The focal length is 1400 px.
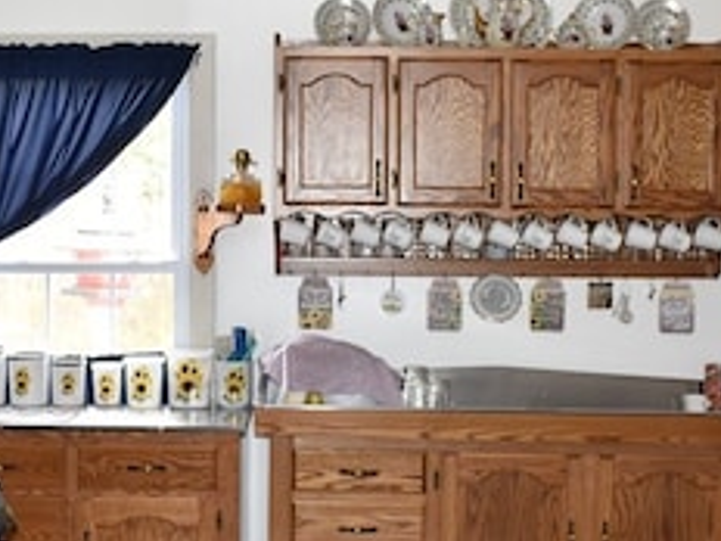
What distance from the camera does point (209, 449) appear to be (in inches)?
185

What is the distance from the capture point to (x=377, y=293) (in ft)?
17.6

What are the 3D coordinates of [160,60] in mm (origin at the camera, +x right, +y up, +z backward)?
(-754, 787, -5234)

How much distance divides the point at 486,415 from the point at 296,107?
4.19ft

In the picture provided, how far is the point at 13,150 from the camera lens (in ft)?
17.1

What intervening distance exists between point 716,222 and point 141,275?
85.2 inches

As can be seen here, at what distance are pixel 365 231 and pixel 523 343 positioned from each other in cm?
76

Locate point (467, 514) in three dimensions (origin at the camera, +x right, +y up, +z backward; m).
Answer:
(0.36, -0.83, -4.76)

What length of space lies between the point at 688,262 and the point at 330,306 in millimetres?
1349

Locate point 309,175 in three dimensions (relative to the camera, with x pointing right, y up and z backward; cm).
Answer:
(-19, 34, -502)

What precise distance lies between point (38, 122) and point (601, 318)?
88.9 inches

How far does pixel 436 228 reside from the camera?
17.1 ft

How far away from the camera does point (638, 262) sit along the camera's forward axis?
5.31m

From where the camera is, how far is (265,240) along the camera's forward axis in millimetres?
5349

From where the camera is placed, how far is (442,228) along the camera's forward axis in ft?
17.1

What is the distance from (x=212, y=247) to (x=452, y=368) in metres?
1.02

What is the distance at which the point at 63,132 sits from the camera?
5.22m

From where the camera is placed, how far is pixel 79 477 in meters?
4.70
